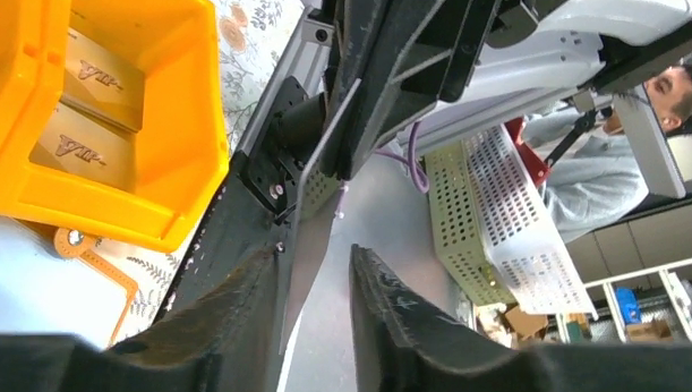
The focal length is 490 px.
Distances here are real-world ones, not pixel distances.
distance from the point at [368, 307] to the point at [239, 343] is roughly three centimetres
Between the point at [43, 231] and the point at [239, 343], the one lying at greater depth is the point at [43, 231].
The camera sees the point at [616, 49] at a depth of forty-six centimetres.
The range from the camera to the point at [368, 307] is ten centimetres.
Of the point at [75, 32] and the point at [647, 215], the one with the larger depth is the point at [647, 215].
